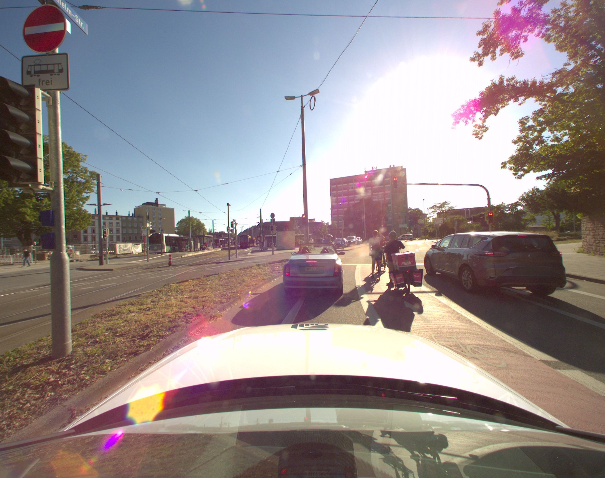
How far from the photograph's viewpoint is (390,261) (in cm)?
720

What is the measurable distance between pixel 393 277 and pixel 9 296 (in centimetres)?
1237

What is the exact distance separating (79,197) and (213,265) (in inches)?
1717

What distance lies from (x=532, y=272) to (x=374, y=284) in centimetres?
379

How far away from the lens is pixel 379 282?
7806 mm

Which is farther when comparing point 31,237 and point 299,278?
point 31,237

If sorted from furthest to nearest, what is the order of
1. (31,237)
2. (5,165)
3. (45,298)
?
(31,237)
(45,298)
(5,165)

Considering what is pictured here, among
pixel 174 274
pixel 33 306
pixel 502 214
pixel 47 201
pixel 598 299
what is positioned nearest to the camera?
pixel 598 299

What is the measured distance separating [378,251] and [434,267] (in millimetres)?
2127

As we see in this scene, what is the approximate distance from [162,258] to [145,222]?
5.80 metres

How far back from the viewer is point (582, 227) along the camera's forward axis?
624 inches

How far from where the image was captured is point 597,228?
12.9 m

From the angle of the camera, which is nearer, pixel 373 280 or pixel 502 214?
pixel 373 280

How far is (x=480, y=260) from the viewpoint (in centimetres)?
570

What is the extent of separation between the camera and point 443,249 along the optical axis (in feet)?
25.7

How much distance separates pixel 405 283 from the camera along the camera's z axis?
6.54 meters

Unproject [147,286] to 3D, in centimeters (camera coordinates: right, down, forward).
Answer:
(-588, 179, 834)

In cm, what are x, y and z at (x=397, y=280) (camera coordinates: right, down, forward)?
(246, 115, 614)

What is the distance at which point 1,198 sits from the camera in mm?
29999

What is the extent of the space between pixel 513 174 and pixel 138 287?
17.8 metres

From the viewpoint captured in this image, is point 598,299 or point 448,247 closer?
point 598,299

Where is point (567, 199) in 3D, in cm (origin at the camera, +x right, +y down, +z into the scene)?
(1494, -214, 1298)

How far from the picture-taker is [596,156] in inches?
497
